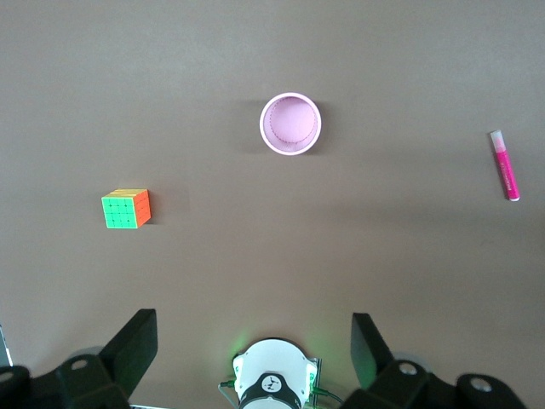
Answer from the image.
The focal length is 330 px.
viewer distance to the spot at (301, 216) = 62.5 cm
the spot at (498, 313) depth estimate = 65.7 cm
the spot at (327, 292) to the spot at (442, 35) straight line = 49.7 cm
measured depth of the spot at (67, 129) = 60.9 cm
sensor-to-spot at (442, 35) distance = 51.5 cm
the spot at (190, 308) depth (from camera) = 71.2 cm
